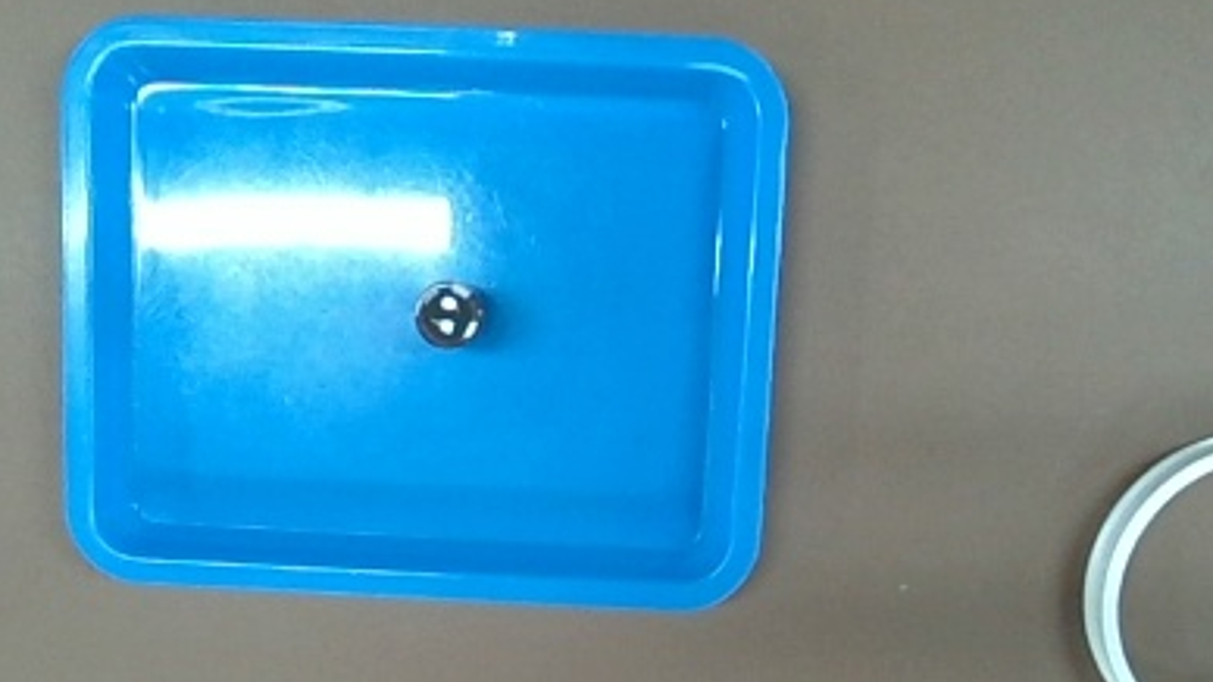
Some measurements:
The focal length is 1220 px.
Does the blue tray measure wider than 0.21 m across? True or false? true
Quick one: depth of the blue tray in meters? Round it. 0.59 m
